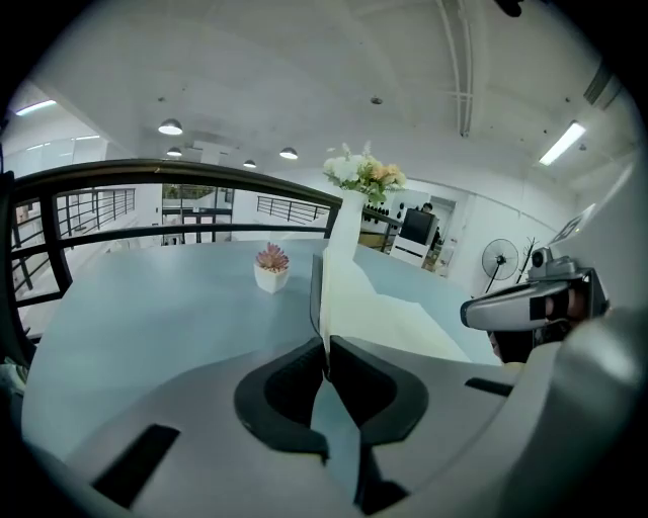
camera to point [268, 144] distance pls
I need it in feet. ~13.2 feet
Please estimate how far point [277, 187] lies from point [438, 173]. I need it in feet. ~12.2 feet
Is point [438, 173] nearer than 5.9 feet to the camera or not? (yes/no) No
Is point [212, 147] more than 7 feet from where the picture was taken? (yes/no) Yes
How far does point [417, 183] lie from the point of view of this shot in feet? ~12.4 feet
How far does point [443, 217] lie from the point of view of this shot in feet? ~12.8 feet
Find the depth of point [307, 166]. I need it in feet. ~14.9 feet
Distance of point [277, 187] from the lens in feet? ~2.1 feet
